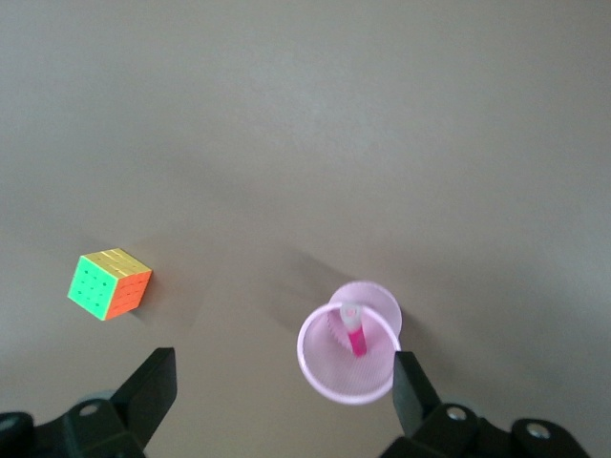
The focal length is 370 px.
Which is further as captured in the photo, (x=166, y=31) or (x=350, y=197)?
(x=166, y=31)

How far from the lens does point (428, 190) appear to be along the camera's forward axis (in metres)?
0.376

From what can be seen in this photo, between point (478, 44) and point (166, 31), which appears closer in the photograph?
point (478, 44)

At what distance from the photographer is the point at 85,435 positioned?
0.302 feet

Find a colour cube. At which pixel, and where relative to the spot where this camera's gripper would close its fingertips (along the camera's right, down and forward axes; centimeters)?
(110, 282), offset (-22.1, -0.4, 26.6)

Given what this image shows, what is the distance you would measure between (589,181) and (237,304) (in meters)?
0.387

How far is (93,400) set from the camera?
107 millimetres

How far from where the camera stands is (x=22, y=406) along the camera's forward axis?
577 mm

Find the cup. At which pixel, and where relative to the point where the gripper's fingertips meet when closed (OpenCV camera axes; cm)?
[348, 356], offset (5.4, 6.9, 22.9)

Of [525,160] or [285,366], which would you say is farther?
[285,366]

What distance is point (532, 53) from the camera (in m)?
0.337

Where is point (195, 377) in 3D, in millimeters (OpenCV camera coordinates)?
(-147, 188, 480)

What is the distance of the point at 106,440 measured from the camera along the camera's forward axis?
8.6cm

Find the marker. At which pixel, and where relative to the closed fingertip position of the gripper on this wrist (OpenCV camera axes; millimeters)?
(353, 332), offset (50, 25, 159)

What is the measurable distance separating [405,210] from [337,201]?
7.2 centimetres

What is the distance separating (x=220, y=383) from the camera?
470mm

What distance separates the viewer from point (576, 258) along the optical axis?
13.57 inches

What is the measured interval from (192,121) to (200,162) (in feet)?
0.164

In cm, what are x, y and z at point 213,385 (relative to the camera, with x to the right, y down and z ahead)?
(-12.2, 19.7, 47.4)

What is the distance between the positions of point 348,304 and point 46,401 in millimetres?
542
